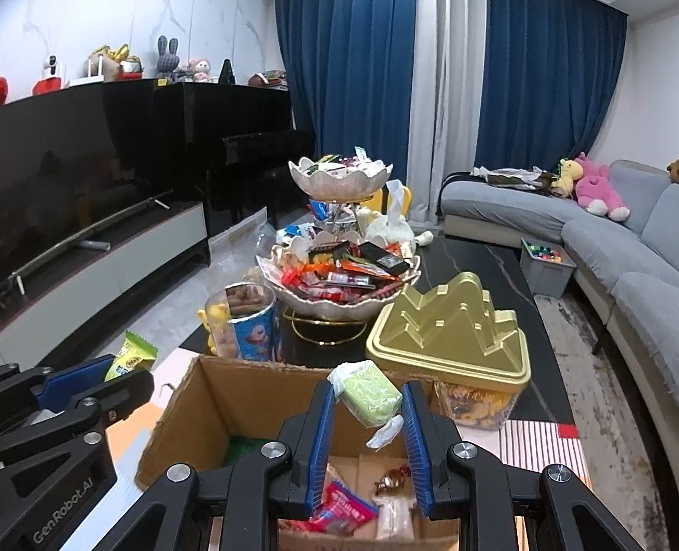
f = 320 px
I'd like to know which is nearer the camera: the stand seen at (337, 279) or the pale green wrapped sweet seen at (370, 394).

Looking at the stand seen at (337, 279) and the pale green wrapped sweet seen at (370, 394), what sits nearer the lens is the pale green wrapped sweet.

How far into the scene is pixel (501, 94), counting from the camera?

Pixel (501, 94) sits 198.3 cm from the camera.

Pixel (328, 540) is how far from the camera?

Pixel (328, 540) appears at a camera distance of 14.0 cm.

